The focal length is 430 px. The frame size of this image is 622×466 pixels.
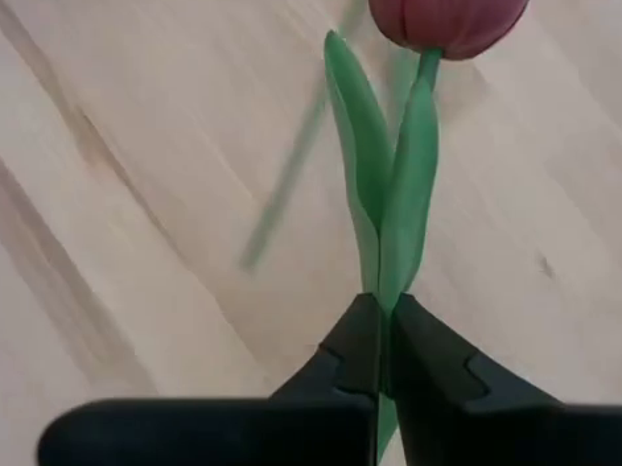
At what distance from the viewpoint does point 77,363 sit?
0.737 ft

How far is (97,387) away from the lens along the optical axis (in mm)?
223

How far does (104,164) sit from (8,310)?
89mm

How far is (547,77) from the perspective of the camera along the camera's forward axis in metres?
0.23

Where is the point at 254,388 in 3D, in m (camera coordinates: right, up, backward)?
(-0.028, -0.080, -0.220)

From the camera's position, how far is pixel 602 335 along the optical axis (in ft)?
0.71

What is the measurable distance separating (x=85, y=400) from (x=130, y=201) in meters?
0.10

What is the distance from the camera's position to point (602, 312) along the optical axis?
217 millimetres

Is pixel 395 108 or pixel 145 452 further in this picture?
pixel 395 108

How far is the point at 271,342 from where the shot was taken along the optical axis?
8.73 inches

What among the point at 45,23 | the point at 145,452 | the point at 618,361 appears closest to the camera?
the point at 145,452

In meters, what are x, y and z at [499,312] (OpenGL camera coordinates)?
(0.102, -0.043, -0.219)

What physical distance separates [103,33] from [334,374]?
247 millimetres

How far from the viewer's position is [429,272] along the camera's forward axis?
8.74 inches

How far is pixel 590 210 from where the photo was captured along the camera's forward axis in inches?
8.73

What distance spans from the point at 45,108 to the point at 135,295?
0.11 meters

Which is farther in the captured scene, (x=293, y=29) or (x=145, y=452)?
(x=293, y=29)
